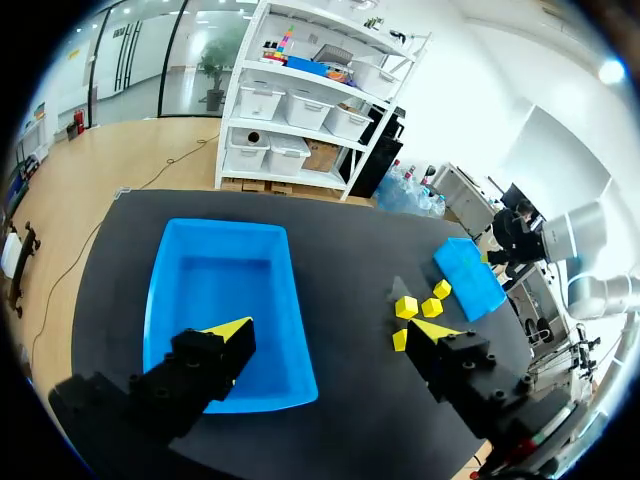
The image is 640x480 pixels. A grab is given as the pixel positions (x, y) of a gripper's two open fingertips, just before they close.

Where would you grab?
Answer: [[425, 297], [432, 324]]

